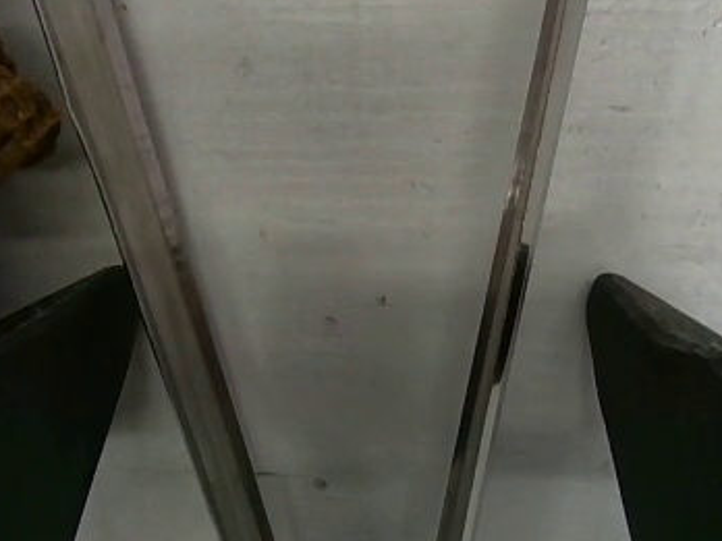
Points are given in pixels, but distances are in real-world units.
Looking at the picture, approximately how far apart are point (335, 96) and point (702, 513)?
8.8 cm

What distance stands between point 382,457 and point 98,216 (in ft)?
0.237

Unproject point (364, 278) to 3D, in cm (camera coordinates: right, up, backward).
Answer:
(0.1, -0.1, -15.3)

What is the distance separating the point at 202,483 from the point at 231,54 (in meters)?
0.086

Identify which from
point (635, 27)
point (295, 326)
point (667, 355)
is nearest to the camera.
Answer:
point (667, 355)

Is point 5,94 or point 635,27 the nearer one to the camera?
point 5,94

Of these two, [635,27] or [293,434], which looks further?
[293,434]

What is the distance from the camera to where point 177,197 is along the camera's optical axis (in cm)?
15.2

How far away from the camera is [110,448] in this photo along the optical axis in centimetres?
17.0

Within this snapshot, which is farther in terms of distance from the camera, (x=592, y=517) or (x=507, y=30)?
(x=592, y=517)

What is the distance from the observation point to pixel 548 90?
0.457ft

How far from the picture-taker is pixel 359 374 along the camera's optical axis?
15.9 centimetres

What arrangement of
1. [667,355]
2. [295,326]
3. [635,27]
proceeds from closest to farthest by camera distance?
[667,355] → [635,27] → [295,326]

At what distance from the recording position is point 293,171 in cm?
14.9

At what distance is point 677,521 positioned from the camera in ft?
0.355

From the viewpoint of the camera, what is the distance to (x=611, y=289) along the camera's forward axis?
140 mm

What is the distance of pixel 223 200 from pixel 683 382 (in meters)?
0.087

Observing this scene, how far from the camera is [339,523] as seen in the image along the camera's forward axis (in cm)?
17.0

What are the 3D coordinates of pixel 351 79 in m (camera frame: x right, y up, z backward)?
(-0.002, 0.034, -0.142)

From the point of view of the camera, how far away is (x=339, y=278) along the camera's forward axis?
0.154 metres

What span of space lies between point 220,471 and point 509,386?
0.199 ft

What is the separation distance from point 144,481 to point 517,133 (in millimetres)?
103

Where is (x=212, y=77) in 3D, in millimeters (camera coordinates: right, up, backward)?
(-27, 35, -145)
